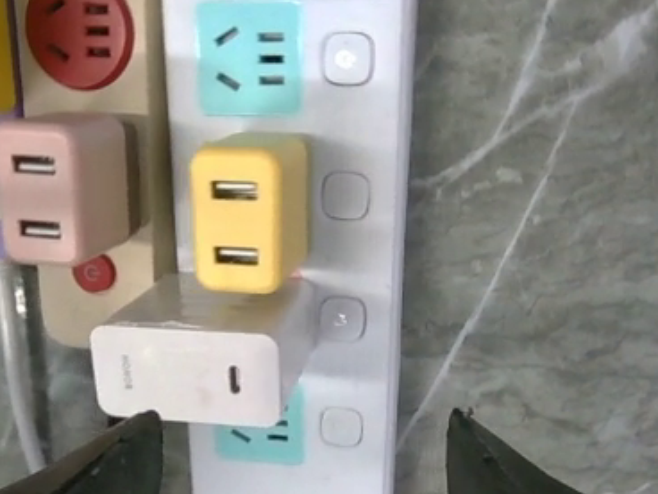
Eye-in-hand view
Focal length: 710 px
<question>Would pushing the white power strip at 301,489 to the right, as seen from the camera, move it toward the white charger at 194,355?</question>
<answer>No</answer>
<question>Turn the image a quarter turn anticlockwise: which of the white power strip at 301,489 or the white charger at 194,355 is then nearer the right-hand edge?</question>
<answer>The white power strip</answer>
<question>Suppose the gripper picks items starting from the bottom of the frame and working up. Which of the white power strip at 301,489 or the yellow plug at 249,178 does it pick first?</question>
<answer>The white power strip</answer>
